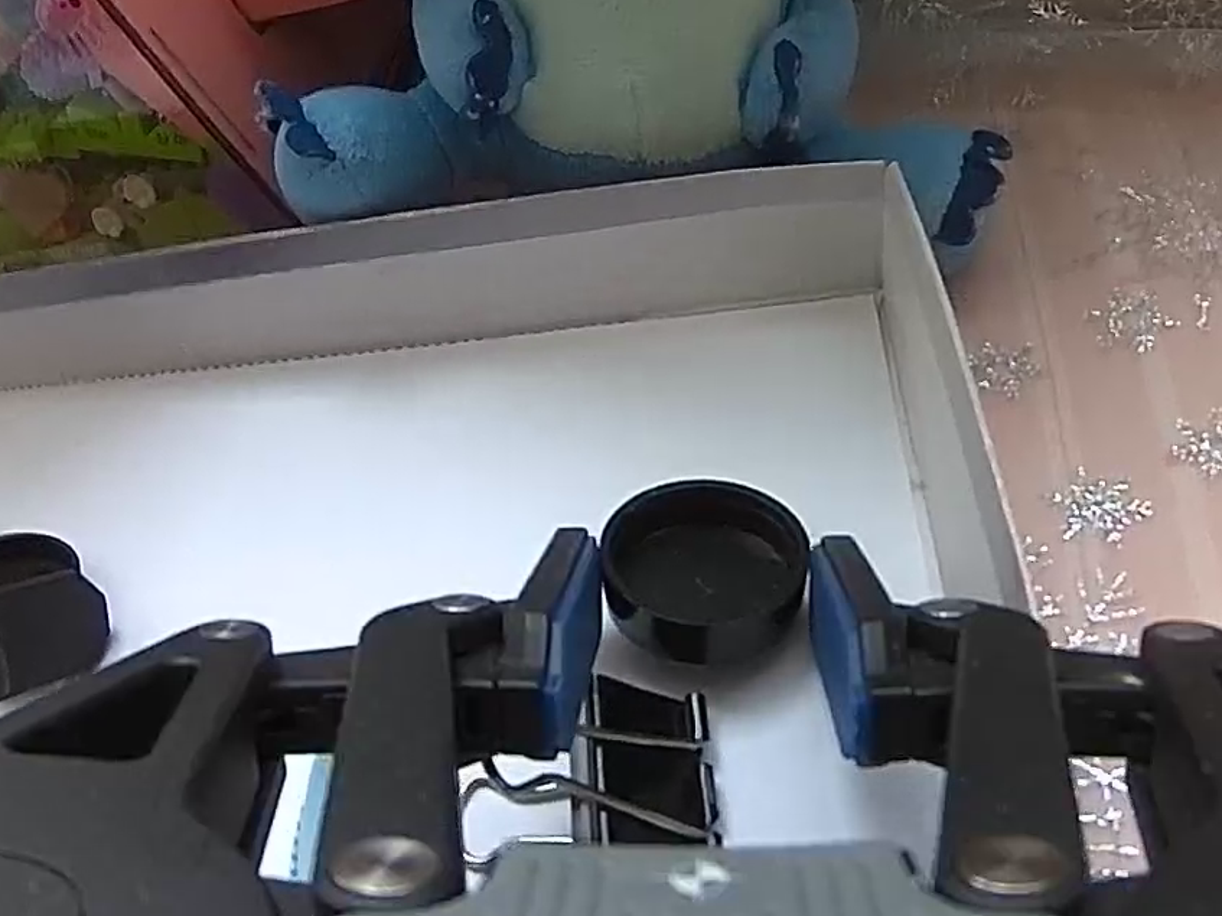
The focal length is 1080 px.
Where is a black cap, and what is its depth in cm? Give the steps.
Position in the image: (703, 561)
Edges: (705, 481), (705, 664)
Size in pixels = 664 - 481 = 183 px
Actual size ~ 2.8 cm
Depth = focal length * actual size / size in pixels = 1080 * 2.8 / 183 = 16.5 cm
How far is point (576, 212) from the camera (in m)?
0.216
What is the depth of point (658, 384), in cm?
21.5
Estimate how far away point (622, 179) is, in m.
0.224
